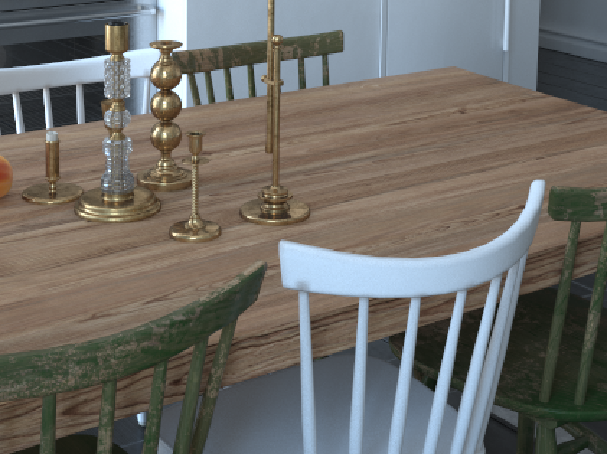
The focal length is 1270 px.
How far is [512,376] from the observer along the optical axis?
7.14ft

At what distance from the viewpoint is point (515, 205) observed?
7.00 feet

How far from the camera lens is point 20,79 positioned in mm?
2598

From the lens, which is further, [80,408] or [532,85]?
[532,85]

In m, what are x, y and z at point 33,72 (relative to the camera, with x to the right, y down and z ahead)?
(-0.56, -0.31, 2.62)

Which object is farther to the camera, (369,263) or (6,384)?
(369,263)

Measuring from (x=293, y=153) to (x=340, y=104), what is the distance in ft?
1.23

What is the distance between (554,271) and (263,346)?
525 millimetres

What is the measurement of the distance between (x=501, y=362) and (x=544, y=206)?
0.34 meters

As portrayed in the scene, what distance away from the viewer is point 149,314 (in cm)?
170

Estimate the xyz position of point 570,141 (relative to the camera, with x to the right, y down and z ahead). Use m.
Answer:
(0.52, -0.16, 2.51)

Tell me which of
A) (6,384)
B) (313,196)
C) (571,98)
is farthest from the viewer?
(571,98)

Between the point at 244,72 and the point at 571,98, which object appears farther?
the point at 571,98

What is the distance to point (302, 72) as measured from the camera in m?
2.95

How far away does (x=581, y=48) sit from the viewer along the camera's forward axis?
663 centimetres

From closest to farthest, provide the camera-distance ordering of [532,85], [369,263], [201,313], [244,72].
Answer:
1. [201,313]
2. [369,263]
3. [244,72]
4. [532,85]

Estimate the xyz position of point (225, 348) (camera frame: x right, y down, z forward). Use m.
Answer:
(-0.09, 0.14, 1.58)

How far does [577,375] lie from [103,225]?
0.82 m

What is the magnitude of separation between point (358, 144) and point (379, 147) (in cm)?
4

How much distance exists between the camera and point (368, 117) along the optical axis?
2.66 metres

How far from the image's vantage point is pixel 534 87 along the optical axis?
5033 mm

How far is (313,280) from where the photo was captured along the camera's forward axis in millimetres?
1609

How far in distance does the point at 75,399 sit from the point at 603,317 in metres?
1.19
